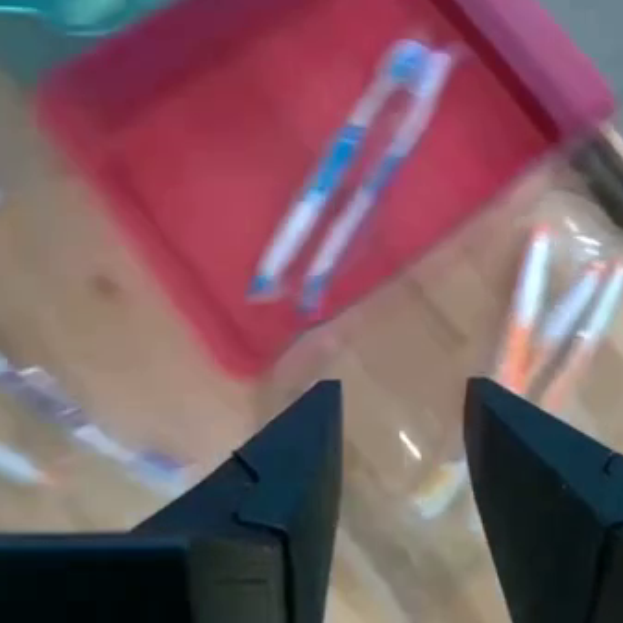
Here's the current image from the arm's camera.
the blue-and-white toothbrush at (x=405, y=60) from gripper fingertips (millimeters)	308
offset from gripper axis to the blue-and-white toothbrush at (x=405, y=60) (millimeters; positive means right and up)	[17, 68]
